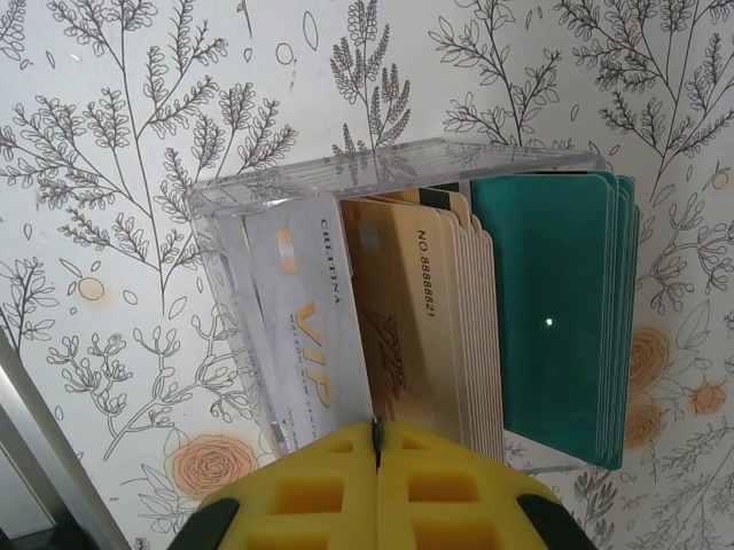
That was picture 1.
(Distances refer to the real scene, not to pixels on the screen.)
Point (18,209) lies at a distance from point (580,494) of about 29.0 centimeters.
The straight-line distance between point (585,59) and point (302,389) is 15.2 centimeters.
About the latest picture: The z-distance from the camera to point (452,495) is 7.3 centimeters.
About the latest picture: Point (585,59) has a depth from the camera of 16.1 centimeters.
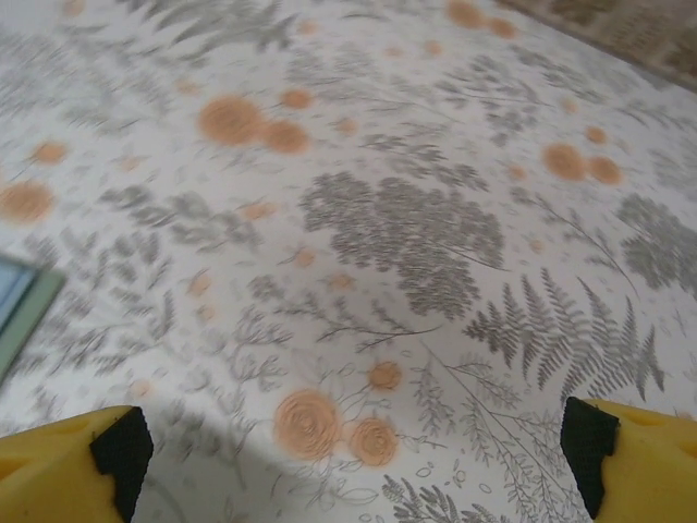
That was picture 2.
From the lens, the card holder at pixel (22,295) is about 24.1 centimeters away.
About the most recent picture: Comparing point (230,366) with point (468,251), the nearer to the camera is point (230,366).
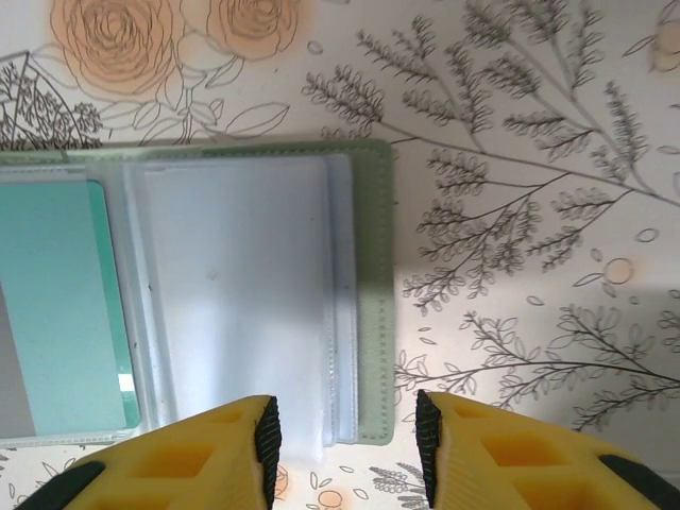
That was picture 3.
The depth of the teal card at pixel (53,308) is 13.5 centimeters.
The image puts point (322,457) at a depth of 15.3 centimeters.
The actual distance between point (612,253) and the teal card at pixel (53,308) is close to 18.3 centimeters.
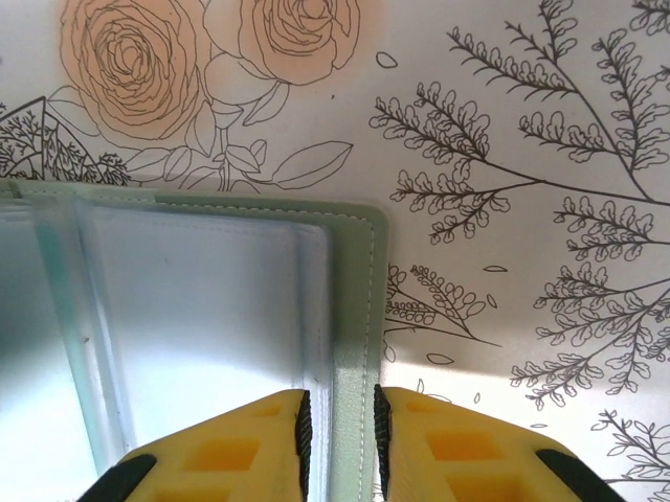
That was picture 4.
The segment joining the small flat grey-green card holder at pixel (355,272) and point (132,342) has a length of 6.7 centimeters.
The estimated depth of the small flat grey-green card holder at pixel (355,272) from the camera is 9.7 centimeters.
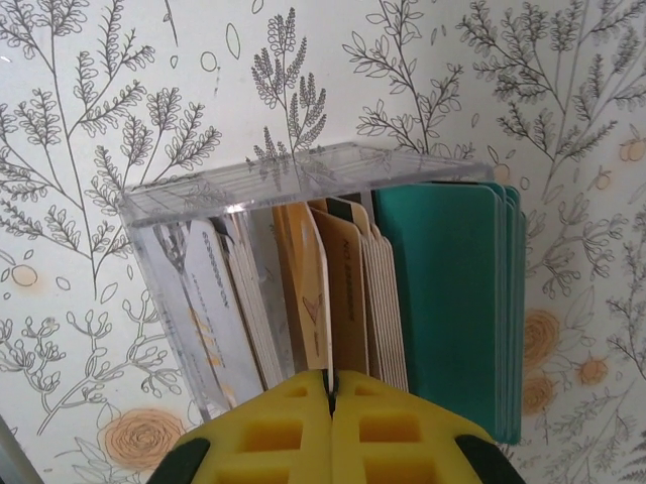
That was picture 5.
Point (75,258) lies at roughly 15.5 centimeters from the camera.
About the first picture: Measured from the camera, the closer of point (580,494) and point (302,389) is point (302,389).
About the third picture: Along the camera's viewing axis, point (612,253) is 13.2 centimeters out.
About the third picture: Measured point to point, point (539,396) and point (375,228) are 8.3 centimeters apart.
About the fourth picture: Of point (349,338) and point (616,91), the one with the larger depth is point (349,338).
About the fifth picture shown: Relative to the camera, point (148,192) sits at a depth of 14.4 centimeters.
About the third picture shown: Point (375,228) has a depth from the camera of 13.3 centimeters.
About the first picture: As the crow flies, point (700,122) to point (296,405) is 18.8 centimeters.
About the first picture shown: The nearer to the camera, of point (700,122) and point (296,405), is point (296,405).
